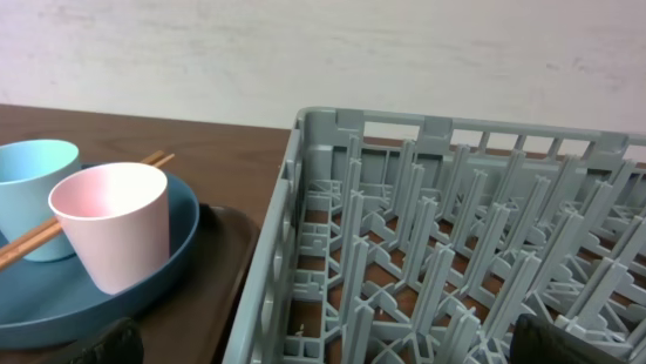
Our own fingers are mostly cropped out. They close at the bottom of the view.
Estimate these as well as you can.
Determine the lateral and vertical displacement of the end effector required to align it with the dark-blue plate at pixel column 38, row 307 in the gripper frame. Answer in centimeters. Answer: 20.9 to the left, 11.2 down
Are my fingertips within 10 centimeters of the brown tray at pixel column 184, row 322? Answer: no
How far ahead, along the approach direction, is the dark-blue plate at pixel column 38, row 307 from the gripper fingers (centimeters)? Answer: 15.2
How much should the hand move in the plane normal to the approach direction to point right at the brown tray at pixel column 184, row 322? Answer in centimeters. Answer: 10.0 to the left, 12.2 down
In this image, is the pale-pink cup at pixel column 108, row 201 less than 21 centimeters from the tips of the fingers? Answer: no
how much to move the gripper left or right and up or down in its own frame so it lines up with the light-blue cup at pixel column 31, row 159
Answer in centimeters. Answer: 24.3 to the left, 2.2 down
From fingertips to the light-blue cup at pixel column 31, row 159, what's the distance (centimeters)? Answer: 33.8
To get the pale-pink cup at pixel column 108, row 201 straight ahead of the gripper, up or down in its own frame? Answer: down
